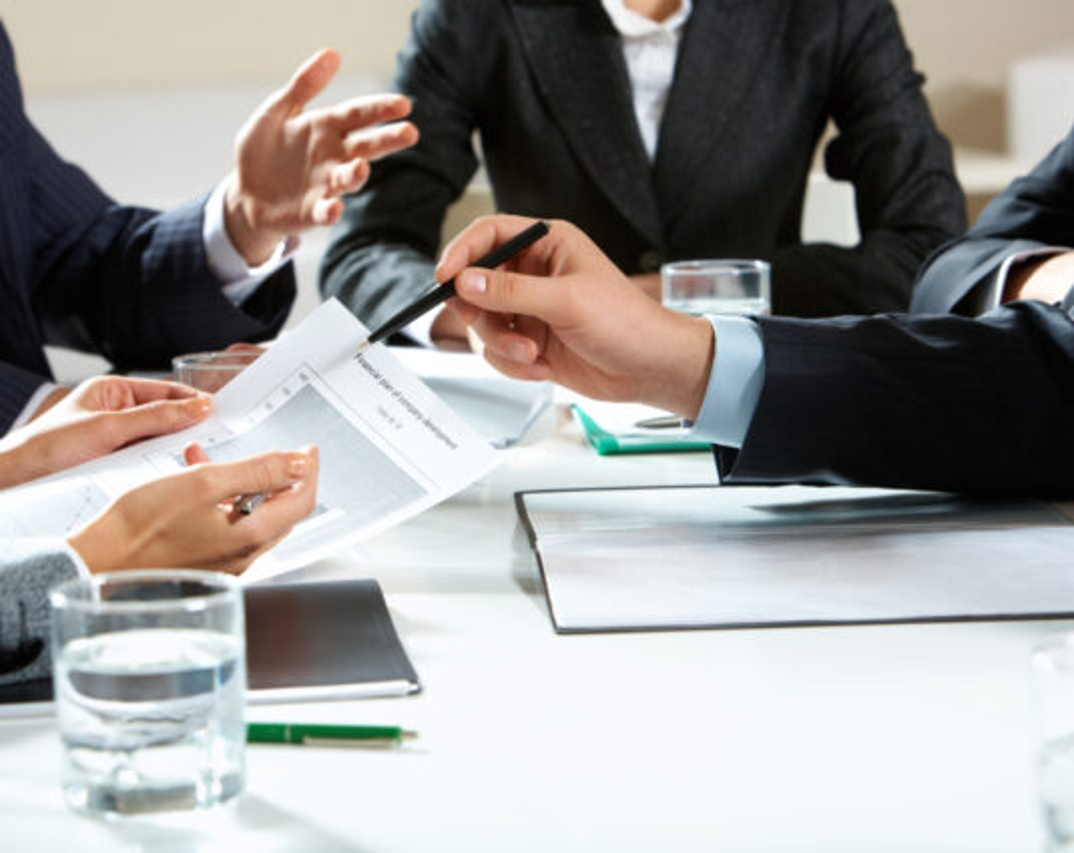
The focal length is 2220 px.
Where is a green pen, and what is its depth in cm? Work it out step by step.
Location: (328, 735)
Edge pixels: (247, 731), (414, 737)
Apparent size = sqrt((414 - 247)**2 + (737 - 731)**2) = 167 px
Real size ~ 7.2 cm
Depth = focal length * real size / apparent size = 2220 * 7.2 / 167 = 95.7 cm
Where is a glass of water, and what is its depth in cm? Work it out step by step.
Location: (149, 691)
Edge pixels: (149, 573), (151, 811)
Apparent size = sqrt((151 - 149)**2 + (811 - 573)**2) = 238 px
Real size ~ 9.7 cm
Depth = focal length * real size / apparent size = 2220 * 9.7 / 238 = 90.5 cm
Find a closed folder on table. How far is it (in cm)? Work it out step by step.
Location: (631, 430)
Edge pixels: (575, 418), (711, 448)
Apparent size = sqrt((711 - 575)**2 + (448 - 418)**2) = 139 px
Real size ~ 9.3 cm
Depth = focal length * real size / apparent size = 2220 * 9.3 / 139 = 148.5 cm
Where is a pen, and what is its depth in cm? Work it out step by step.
Location: (450, 286)
Edge pixels: (358, 350), (547, 223)
Apparent size = sqrt((547 - 358)**2 + (350 - 223)**2) = 228 px
Real size ~ 12.9 cm
Depth = focal length * real size / apparent size = 2220 * 12.9 / 228 = 125.6 cm
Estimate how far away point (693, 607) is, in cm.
110.5
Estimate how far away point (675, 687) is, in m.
1.018
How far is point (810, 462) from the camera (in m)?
1.273
